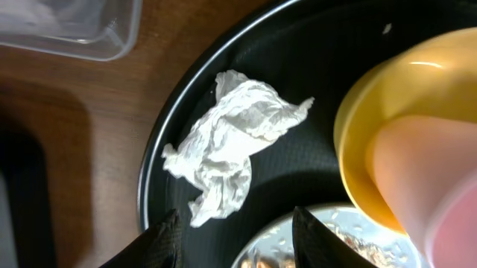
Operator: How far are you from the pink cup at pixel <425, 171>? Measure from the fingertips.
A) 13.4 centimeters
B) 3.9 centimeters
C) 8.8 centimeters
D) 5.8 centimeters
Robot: C)
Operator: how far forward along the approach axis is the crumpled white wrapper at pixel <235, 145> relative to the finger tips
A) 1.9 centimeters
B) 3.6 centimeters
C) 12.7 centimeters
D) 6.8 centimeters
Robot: D)
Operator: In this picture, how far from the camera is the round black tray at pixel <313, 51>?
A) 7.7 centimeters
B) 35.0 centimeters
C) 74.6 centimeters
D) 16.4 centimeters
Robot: D)
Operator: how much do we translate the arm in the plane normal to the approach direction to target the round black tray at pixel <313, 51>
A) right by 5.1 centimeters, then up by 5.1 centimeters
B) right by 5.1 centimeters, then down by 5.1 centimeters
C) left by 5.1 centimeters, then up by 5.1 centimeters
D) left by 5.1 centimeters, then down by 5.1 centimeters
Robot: A)
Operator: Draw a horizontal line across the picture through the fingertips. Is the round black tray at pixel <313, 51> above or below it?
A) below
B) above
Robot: B)
